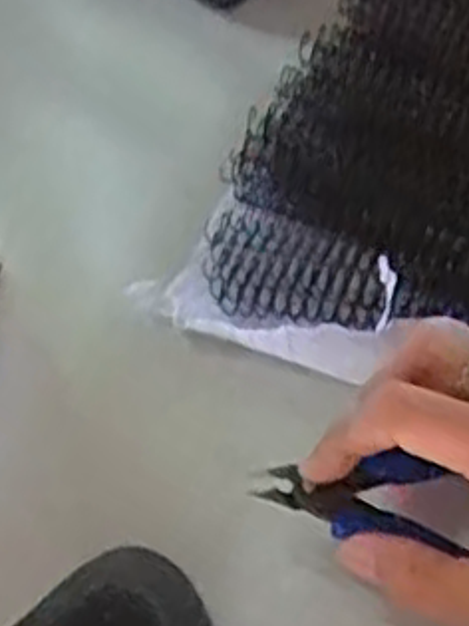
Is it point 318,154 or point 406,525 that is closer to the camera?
point 406,525

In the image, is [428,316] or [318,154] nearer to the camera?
[428,316]

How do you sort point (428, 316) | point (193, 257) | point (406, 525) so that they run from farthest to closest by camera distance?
1. point (193, 257)
2. point (428, 316)
3. point (406, 525)

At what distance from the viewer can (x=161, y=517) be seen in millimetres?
411

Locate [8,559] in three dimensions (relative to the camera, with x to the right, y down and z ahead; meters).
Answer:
(-0.075, 0.083, 0.405)

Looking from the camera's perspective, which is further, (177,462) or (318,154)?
(318,154)

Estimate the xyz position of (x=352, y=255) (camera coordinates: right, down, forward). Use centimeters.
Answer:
(4.5, -2.2, 44.3)

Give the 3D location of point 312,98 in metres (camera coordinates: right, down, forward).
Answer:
(0.032, -0.087, 0.475)

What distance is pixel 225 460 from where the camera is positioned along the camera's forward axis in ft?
1.374

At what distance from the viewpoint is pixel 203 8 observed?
54.7 cm

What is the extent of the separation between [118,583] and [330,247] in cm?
15.2

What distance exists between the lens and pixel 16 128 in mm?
520

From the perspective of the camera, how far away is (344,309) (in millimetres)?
435

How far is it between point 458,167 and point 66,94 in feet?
0.590

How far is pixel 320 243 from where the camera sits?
0.452 meters

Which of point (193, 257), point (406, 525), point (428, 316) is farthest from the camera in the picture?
point (193, 257)

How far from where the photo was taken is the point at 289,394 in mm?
427

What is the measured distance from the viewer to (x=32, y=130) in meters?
0.515

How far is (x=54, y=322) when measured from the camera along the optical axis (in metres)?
0.461

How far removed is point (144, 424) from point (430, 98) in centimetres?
16.8

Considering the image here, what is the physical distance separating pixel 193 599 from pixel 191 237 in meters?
0.152

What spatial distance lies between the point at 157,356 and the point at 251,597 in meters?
0.100

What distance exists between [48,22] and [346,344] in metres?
0.226
